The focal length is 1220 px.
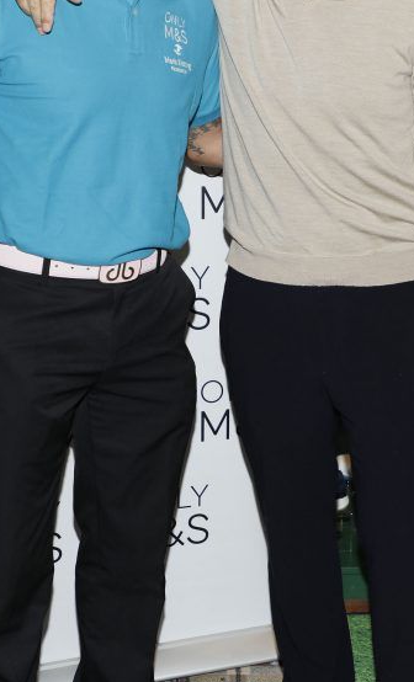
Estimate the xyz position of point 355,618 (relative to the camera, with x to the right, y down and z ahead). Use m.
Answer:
(0.35, 0.66, 2.94)

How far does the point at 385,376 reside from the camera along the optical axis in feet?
6.79

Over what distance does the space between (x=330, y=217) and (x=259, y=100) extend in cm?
23

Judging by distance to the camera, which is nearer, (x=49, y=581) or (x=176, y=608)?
(x=49, y=581)

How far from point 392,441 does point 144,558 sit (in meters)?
0.52

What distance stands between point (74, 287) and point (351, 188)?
1.62 feet

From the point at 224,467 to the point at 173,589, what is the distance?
31 cm

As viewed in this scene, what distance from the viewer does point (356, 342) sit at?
81.1 inches

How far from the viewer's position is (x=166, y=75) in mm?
2004

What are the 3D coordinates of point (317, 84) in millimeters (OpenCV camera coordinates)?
(183, -425, 2000)

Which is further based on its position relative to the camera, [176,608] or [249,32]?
[176,608]

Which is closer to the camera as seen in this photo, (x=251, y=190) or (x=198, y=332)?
(x=251, y=190)

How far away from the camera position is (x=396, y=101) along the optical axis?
2.01 m

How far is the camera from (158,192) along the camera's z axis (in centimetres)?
204

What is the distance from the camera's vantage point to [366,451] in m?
2.11

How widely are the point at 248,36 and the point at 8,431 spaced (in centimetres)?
79

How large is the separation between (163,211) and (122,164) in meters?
0.12

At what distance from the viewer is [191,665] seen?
2.75 meters

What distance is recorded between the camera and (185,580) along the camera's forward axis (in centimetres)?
274

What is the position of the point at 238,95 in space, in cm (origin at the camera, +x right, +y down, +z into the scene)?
(5, -43, 210)

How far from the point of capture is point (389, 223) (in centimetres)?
206
